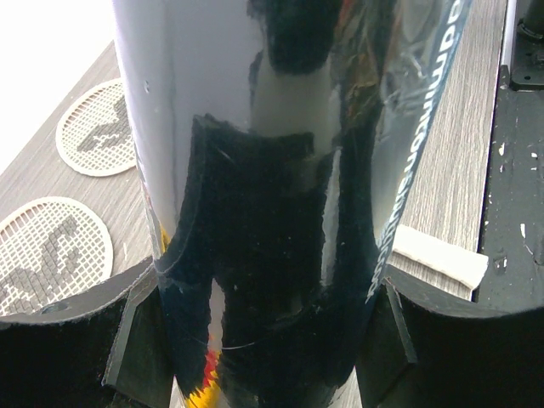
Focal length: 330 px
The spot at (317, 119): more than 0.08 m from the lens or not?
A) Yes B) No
B
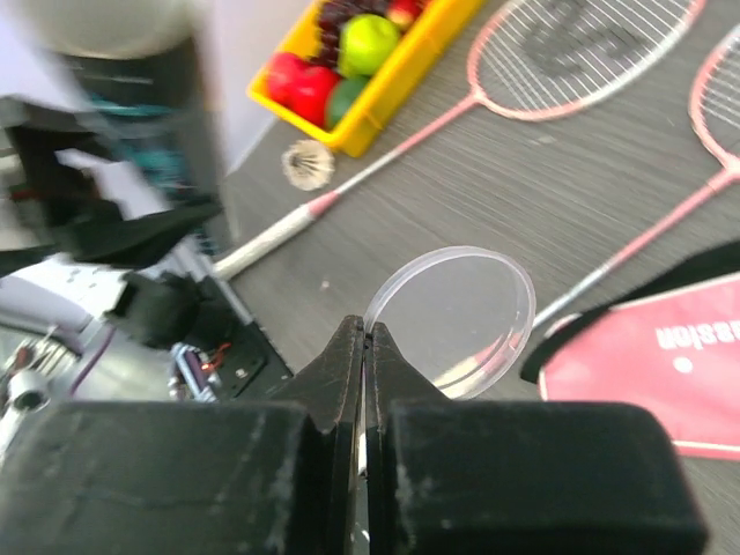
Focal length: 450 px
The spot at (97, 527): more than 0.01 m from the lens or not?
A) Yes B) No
A
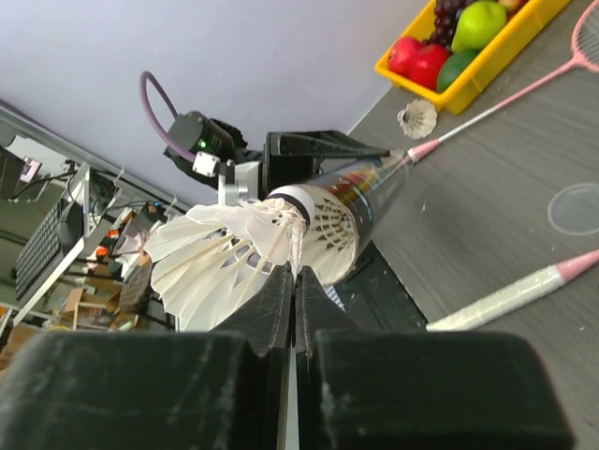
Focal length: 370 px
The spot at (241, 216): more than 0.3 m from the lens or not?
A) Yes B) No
B
